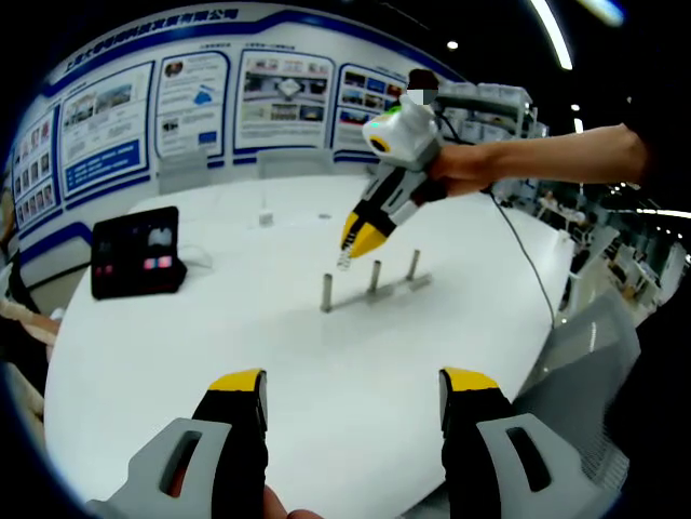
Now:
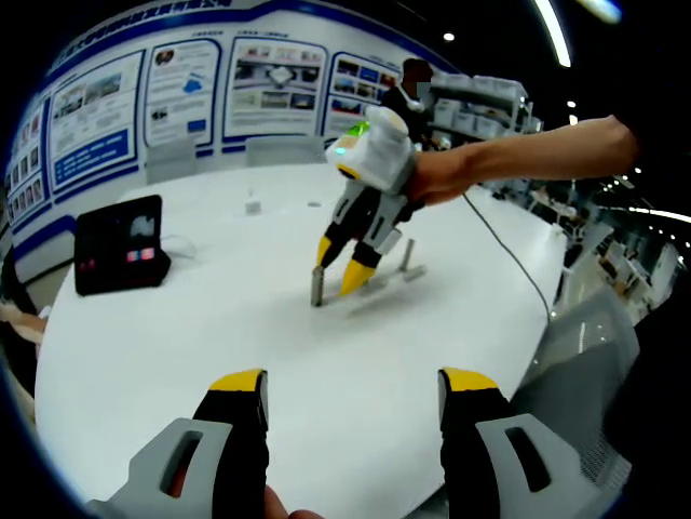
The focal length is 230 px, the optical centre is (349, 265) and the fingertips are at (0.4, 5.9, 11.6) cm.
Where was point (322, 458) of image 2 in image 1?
[326, 457]
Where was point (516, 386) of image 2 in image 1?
[518, 389]
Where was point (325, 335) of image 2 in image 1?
[333, 340]
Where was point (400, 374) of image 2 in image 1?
[403, 376]
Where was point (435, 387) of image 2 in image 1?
[436, 388]
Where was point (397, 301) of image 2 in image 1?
[403, 307]
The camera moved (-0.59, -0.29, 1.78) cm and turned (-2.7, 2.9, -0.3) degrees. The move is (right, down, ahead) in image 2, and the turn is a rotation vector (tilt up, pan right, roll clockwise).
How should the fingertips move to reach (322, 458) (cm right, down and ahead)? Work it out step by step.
In image 1: (326, 457)
Lens distortion: too large to triangulate
Estimated depth ≈ 14.1 cm
Right of the camera ≈ -2.3 cm
Down from the camera ≈ 16.3 cm
From the fingertips = (right, down, depth) - fingertips = (-2.3, 16.3, 14.1) - (0.4, 5.9, 11.6) = (-2.7, 10.4, 2.5) cm
Between the fingers? no
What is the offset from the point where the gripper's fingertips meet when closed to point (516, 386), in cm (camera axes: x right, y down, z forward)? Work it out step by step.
In image 1: (518, 389)
Lens distortion: significant, but it mostly cancels in the depth
With the camera's turn undone = (518, 389) rotated by (2.7, -2.9, 0.3) degrees = (497, 372)
Disparity in x = 497 - 516 = -19 px
Pixels from centre = 497 - 349 = 148 px
Depth = (focal length × move right - pixels from centre × move ahead) / disparity = (230 × (-0.59) - 148 × 1.78) / (-19) = (-135.7 - 263.44) / (-19) = -399.14 / (-19) = 21.0 cm
Right of the camera ≈ 22.0 cm
Down from the camera ≈ 16.0 cm
From the fingertips = (right, down, depth) - fingertips = (22.0, 16.0, 21.0) - (0.4, 5.9, 11.6) = (21.6, 10.1, 9.4) cm
Between the fingers? no
